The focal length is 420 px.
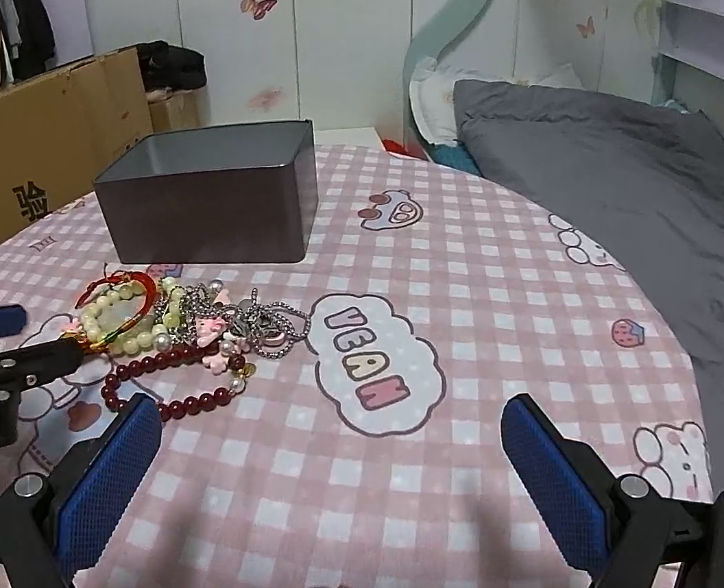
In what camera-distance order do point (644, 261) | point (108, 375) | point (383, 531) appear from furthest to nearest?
point (644, 261)
point (108, 375)
point (383, 531)

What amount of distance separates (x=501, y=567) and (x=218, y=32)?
151.4 cm

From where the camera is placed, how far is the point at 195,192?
23.7cm

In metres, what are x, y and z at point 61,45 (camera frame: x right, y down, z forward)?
(-1.008, -0.848, 0.985)

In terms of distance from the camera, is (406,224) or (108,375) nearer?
(108,375)

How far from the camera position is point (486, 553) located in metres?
0.129

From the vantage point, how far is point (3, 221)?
0.758 metres

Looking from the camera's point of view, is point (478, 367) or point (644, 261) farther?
point (644, 261)

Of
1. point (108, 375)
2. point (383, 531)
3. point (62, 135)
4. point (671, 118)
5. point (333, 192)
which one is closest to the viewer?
point (383, 531)

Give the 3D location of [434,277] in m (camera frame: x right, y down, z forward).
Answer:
(0.044, -0.010, 0.255)

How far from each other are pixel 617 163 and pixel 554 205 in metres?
0.342

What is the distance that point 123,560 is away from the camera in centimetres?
12.0

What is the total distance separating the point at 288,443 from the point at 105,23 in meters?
1.575

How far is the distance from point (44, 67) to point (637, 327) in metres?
1.618

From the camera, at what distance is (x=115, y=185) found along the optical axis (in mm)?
232

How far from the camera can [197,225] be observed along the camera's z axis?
0.252m

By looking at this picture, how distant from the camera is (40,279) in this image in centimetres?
25.9

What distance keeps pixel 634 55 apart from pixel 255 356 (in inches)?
73.75

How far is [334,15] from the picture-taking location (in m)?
1.176

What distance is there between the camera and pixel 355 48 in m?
1.259

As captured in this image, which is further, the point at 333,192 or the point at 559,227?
the point at 333,192

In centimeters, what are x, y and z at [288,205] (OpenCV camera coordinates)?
(-4.3, -5.3, 24.5)

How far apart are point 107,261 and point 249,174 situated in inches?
5.55
